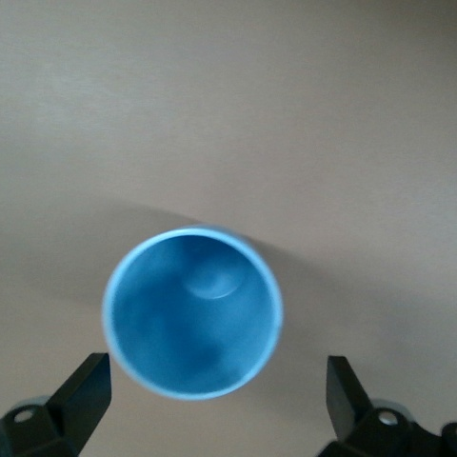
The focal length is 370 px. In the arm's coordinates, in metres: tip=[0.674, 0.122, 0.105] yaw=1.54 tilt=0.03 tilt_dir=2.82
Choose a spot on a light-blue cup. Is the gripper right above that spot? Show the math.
Light-blue cup: pixel (191, 313)
Going straight down, the gripper lands at: (227, 308)
Offset right in the image ≈ -0.024 m
Offset up in the image ≈ -0.003 m
Image right, in the arm's axes = (cos(yaw), sin(yaw)) = (cos(1.54), sin(1.54)) = (0.031, 1.000)
Image up, in the arm's axes = (-sin(yaw), cos(yaw)) = (-1.000, 0.031)
Move = offset right × image right + offset up × image up = -0.024 × (0.031, 1.000) + (-0.003) × (-1.000, 0.031) = (0.002, -0.024) m
Target = tip + move = (0.674, 0.122) + (0.002, -0.024) = (0.676, 0.098) m
Distance to move = √(0.002² + (-0.024)²) = 0.024 m
Lined up (within 0.02 m)? 0.024 ≥ 0.02, so no
